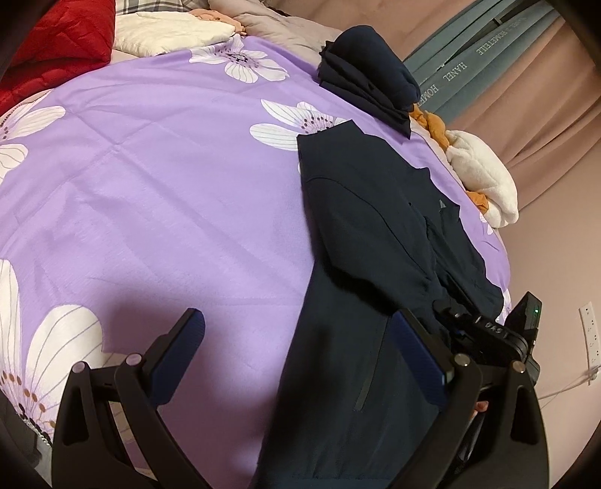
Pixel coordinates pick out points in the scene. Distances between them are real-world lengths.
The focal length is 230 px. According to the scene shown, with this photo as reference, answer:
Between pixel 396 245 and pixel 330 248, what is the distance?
8.0cm

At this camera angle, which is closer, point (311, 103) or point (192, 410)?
point (192, 410)

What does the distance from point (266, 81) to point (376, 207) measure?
1.045 ft

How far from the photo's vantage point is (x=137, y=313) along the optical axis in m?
0.105

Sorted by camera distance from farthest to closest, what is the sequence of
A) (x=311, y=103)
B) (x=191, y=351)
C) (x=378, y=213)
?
(x=311, y=103) → (x=378, y=213) → (x=191, y=351)

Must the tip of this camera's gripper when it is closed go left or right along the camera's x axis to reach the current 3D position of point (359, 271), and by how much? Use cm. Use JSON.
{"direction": "right", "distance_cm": 5.1}

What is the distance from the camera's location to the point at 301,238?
208 mm

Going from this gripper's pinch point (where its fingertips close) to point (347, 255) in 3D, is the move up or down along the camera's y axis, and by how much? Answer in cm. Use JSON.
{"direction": "up", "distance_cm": 2.6}

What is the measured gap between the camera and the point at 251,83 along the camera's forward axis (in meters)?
0.312

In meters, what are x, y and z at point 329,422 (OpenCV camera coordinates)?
(0.020, 0.124, 0.126)

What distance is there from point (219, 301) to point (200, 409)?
7.1 centimetres

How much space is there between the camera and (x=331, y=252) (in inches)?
7.77

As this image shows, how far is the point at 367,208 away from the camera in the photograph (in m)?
0.228

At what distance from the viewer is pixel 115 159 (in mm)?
135

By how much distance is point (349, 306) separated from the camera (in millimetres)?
185

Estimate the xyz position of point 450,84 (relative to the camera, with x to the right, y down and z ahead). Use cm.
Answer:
(84.1, -89.7, 84.3)

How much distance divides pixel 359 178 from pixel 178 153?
0.638ft

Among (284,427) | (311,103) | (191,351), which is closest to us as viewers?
(191,351)

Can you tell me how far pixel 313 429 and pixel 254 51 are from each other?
0.670 metres

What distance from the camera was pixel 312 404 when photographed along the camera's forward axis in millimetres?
131

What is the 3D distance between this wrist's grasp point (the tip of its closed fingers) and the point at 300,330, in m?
0.038

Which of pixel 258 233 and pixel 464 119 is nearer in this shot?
pixel 258 233

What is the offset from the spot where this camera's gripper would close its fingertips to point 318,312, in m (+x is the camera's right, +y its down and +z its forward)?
(0.014, 0.016, 0.038)

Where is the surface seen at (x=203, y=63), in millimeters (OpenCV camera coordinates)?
(-164, -305, 272)

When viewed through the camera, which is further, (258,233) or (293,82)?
(293,82)

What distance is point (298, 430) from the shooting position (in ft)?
0.379

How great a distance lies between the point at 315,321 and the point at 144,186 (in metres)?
0.167
